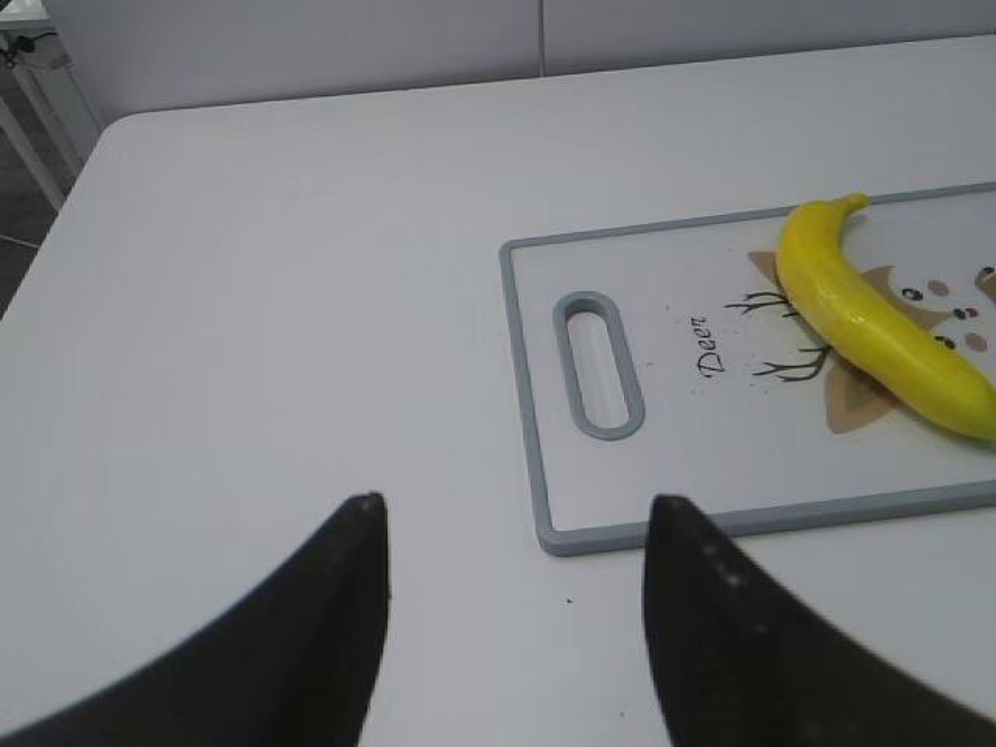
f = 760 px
The banana sits 14.0 inches from the gripper's fingertips.
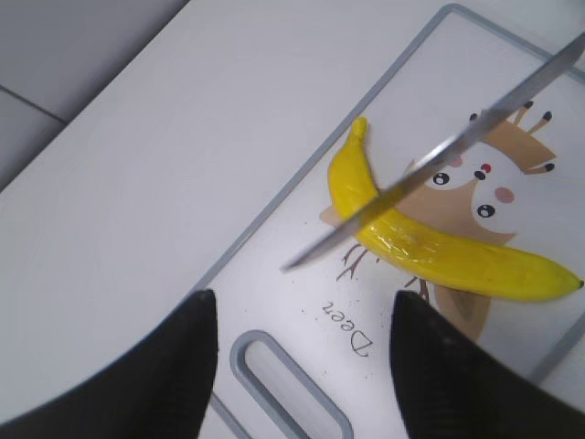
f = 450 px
The banana sits 7.8 inches from the gripper's fingertips.
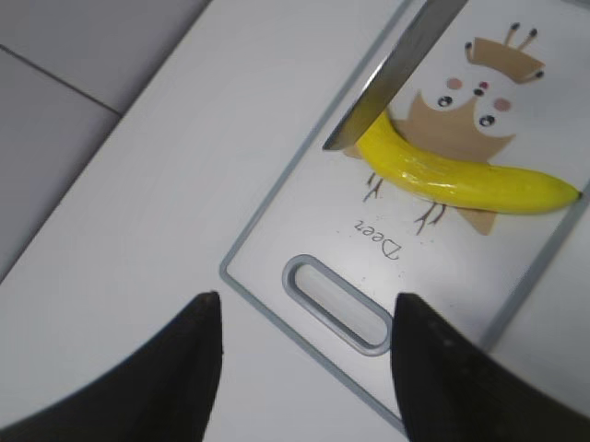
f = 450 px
The banana sits 9.9 inches from the gripper's fingertips.
